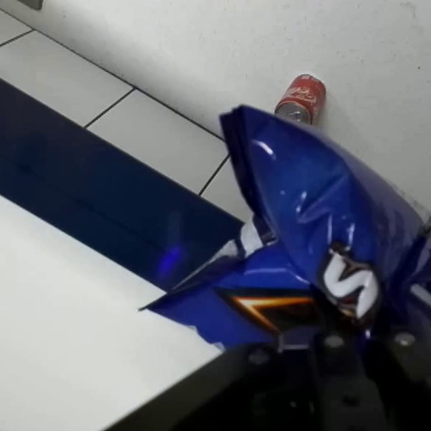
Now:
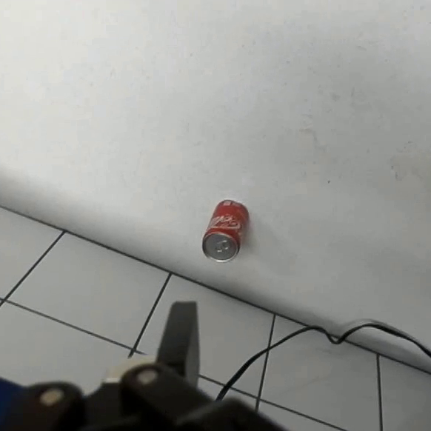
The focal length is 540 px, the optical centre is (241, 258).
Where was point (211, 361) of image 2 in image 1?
hidden
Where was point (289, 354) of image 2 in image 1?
hidden
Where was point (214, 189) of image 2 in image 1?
[294, 61]
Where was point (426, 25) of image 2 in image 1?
out of view
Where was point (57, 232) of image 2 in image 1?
[127, 88]
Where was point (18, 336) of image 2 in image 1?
hidden
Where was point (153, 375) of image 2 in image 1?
on the gripper
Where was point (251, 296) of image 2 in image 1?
hidden
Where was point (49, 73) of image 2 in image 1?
out of view
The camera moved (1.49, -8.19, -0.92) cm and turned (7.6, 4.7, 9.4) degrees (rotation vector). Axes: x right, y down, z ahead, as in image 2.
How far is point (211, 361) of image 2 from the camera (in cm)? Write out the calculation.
Same point in image 1: hidden, so can't triangulate
Estimated depth ~ 84.1 cm
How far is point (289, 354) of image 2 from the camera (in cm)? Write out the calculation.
Same point in image 1: hidden, so can't triangulate
Estimated depth ~ 90.9 cm
